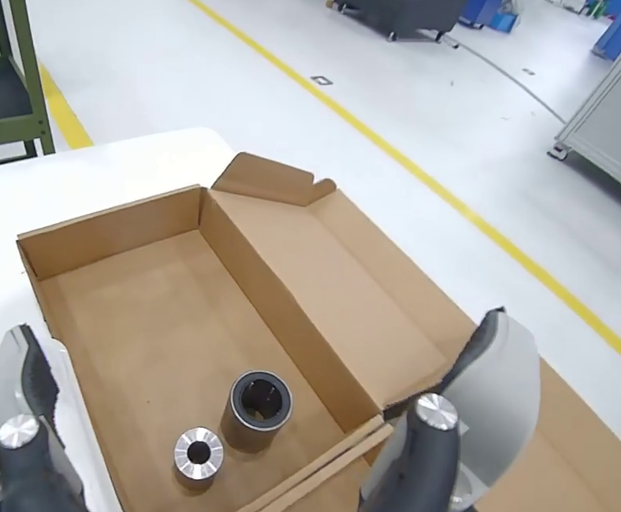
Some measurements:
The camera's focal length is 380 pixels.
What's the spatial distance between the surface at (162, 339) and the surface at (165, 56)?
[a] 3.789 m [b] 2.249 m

[b] 2.249 m

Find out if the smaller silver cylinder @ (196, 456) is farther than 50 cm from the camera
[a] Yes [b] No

[b] No

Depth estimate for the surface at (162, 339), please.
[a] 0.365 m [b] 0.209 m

[a] 0.365 m

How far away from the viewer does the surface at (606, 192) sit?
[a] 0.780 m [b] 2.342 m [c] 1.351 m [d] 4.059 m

[b] 2.342 m

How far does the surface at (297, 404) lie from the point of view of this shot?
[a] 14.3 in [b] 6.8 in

[a] 14.3 in

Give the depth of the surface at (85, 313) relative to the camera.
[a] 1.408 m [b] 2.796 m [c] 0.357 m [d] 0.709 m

[c] 0.357 m

